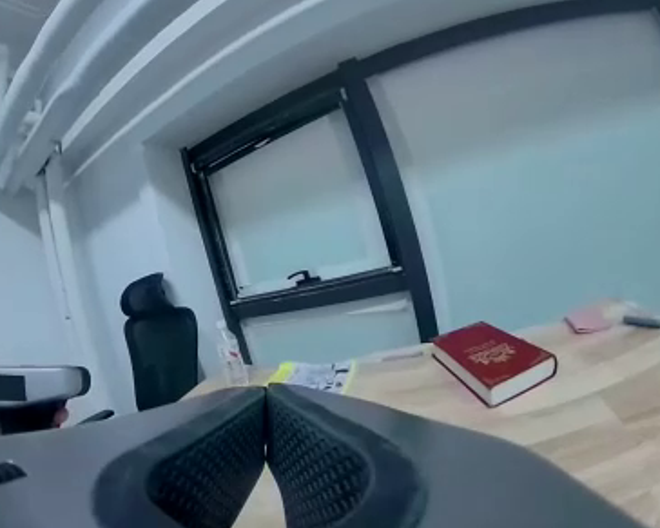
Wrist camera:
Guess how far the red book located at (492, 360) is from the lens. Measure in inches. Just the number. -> 22.4
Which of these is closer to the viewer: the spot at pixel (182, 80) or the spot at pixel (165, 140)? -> spot at pixel (182, 80)
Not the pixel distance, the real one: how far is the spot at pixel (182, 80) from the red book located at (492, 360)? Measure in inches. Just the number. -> 57.5
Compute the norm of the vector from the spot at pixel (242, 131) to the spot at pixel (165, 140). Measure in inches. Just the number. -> 15.0
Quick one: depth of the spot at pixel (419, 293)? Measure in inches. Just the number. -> 42.6
